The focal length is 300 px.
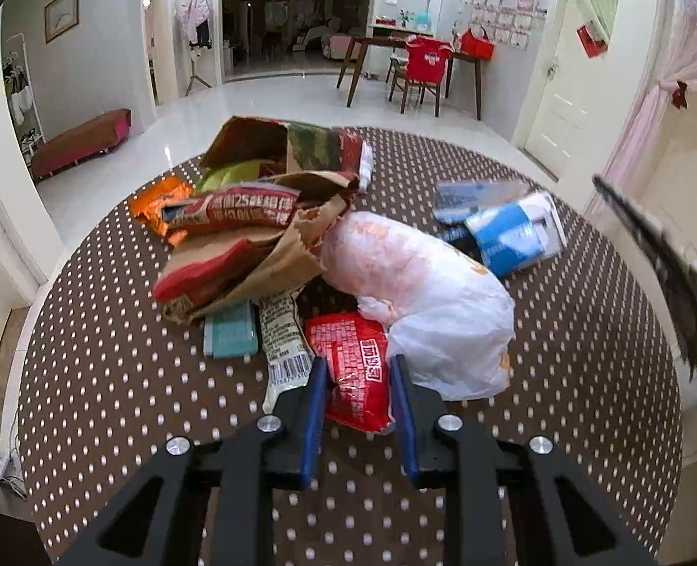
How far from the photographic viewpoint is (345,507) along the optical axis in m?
0.11

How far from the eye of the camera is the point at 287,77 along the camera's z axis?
139.16 inches

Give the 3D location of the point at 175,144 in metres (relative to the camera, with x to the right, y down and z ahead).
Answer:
(-1.402, -1.125, 1.988)

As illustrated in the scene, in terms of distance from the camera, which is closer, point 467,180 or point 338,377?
point 338,377

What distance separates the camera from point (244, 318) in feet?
0.50

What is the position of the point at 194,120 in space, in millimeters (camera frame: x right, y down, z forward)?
(-1484, -1564, 2354)

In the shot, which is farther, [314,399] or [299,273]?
[299,273]

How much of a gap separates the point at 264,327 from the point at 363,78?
4.48 m

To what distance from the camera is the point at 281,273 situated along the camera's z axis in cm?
13.9

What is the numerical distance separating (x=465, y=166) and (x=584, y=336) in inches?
9.00

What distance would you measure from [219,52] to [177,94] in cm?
83.2

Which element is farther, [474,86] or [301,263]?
[474,86]

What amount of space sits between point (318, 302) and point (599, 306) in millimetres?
227

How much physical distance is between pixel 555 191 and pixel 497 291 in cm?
203.7

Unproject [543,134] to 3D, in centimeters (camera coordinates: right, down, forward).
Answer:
(172.6, -134.5, 207.3)

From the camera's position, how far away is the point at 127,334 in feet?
0.52

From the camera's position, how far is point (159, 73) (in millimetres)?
2588

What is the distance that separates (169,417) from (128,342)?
0.201 feet

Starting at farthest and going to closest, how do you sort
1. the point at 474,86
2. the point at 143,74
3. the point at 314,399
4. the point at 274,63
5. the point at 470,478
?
the point at 274,63, the point at 474,86, the point at 143,74, the point at 314,399, the point at 470,478

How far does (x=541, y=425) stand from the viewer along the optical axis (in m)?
0.13

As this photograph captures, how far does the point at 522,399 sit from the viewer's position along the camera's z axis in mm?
141

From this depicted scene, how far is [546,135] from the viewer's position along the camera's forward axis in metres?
2.03

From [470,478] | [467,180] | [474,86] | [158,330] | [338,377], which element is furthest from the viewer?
[474,86]
